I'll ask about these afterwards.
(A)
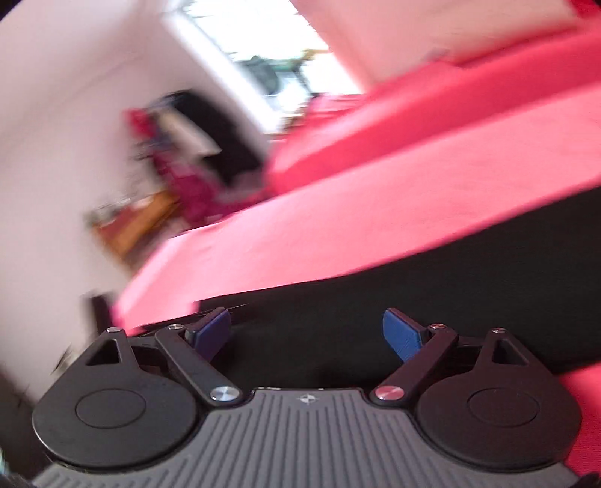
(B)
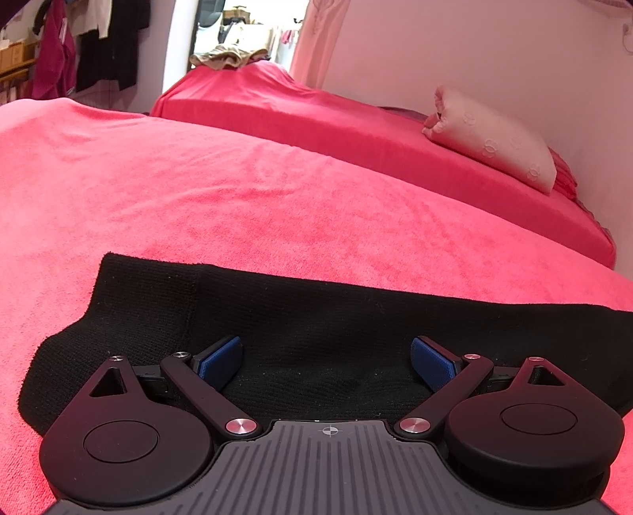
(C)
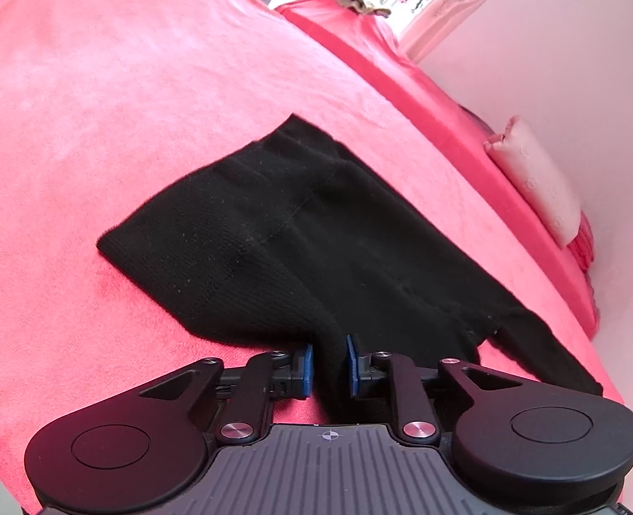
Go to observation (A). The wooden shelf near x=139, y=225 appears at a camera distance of 164 centimetres.
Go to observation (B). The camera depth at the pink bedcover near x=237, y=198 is 26 centimetres.
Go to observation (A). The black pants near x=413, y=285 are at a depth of 19 centimetres.
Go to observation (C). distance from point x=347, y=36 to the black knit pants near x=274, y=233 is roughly 99 centimetres
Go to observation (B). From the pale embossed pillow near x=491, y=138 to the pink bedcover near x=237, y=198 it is 85 centimetres.
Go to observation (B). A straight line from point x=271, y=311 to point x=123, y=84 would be 196 centimetres long.
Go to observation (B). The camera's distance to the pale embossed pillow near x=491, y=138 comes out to 76 centimetres.
